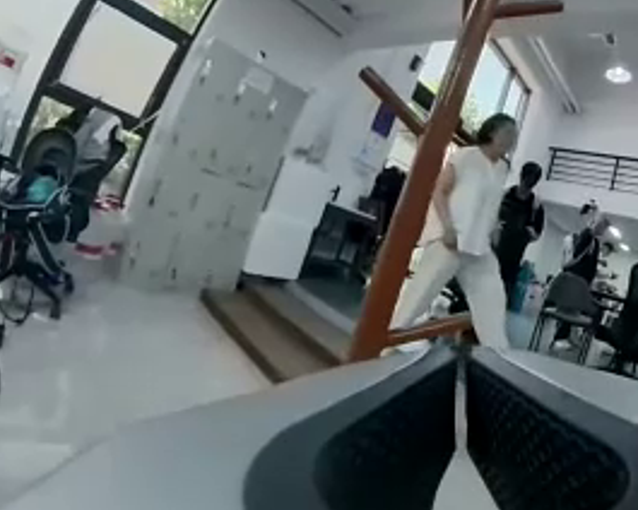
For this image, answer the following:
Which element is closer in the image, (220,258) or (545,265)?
(220,258)

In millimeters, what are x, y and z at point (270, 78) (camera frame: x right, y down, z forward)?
(-459, -1396, 2853)

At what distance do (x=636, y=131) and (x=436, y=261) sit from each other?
699.9 centimetres

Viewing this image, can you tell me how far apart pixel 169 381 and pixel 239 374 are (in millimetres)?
420

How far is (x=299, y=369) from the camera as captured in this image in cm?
227.2

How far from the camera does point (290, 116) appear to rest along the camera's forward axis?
10.048 feet

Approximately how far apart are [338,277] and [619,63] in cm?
707.8

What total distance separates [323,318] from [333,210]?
4.697 ft

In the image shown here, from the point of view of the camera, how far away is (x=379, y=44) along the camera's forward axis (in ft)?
10.601

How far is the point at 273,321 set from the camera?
9.526 feet

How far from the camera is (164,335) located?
2.379m

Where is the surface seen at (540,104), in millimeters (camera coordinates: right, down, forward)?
(4604, -3165, 6301)

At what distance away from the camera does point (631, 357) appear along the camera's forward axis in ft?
7.089

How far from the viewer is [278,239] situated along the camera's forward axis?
338.2 centimetres

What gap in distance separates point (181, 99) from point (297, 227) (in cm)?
144.3

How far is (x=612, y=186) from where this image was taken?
18.964ft

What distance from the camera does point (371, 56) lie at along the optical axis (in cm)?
381.4

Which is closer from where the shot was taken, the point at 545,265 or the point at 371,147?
the point at 371,147

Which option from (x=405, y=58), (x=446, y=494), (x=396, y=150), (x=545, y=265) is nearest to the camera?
(x=446, y=494)

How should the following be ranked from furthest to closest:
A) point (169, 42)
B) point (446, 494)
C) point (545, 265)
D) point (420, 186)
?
point (545, 265) → point (169, 42) → point (446, 494) → point (420, 186)

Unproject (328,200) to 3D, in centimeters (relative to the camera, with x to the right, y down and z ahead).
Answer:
(9.4, -59.1, 412.2)

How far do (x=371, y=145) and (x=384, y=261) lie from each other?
4132 mm

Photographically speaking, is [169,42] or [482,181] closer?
[482,181]
